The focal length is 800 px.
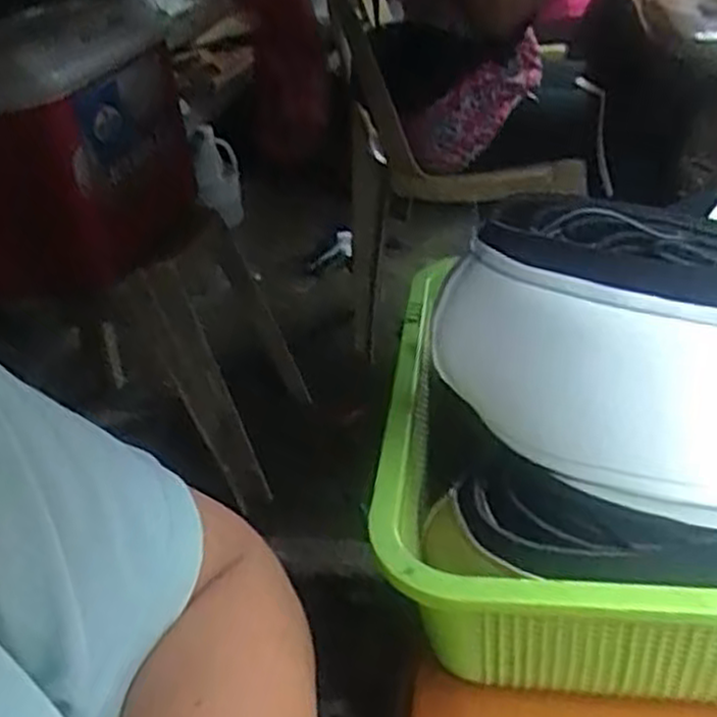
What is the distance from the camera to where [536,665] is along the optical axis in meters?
0.366

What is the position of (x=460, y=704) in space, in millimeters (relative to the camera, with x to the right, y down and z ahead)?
(50, 170, 398)

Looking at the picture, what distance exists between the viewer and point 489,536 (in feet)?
1.165

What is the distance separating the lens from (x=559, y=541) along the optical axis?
0.339 meters

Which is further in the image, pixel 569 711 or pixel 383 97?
pixel 383 97

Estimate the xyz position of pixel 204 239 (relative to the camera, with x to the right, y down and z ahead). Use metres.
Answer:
(-0.247, -0.191, 1.273)

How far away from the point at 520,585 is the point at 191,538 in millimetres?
136

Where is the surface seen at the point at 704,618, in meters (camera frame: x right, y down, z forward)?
(0.131, 0.099, 0.311)

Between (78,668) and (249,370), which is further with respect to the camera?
(249,370)

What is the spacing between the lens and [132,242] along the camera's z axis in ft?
3.450

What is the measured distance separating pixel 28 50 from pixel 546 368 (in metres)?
0.870

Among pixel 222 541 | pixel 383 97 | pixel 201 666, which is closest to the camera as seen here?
pixel 201 666

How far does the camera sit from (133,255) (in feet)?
3.456

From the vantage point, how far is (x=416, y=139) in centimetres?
138.4

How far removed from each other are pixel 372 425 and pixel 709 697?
3.211 ft

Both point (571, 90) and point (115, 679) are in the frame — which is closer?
point (115, 679)

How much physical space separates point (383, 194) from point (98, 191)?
1.816 feet

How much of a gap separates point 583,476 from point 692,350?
0.216 ft

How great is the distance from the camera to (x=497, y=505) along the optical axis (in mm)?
368

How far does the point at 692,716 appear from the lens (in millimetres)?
377

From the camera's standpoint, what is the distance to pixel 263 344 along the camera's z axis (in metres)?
1.378

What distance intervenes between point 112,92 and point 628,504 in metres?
0.928

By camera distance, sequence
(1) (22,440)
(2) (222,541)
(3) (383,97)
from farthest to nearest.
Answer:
(3) (383,97), (2) (222,541), (1) (22,440)
